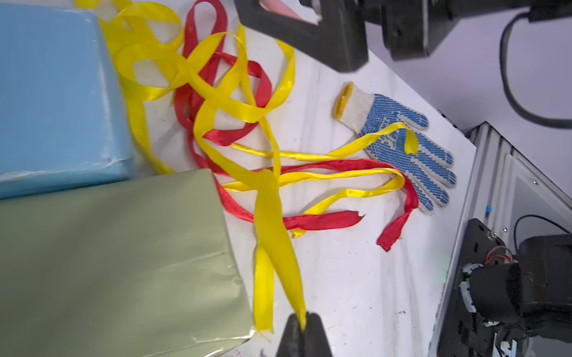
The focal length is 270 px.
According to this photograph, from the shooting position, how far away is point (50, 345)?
0.17 meters

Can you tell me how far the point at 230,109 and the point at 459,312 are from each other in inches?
14.16

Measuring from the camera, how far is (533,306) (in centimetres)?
25.3

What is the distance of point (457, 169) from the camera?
1.428 feet

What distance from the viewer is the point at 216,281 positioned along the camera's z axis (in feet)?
0.67

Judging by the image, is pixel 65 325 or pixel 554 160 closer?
pixel 65 325

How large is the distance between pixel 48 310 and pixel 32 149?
9.3 cm

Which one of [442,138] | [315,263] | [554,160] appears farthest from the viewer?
[554,160]

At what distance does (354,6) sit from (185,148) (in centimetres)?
24.2

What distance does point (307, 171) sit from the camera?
33.9 cm

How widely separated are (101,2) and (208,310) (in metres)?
0.34

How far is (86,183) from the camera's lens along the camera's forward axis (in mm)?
205

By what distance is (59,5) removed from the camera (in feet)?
1.01

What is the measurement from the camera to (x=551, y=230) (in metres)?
0.46

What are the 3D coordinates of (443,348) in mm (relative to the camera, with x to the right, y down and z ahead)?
(185, 187, 312)

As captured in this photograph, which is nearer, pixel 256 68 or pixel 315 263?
pixel 315 263

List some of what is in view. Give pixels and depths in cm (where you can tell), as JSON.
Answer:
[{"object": "olive green box", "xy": [70, 271], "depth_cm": 18.4}, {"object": "yellow ribbon", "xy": [274, 220]}]

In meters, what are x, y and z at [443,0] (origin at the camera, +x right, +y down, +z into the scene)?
(0.060, -0.064, 0.099)
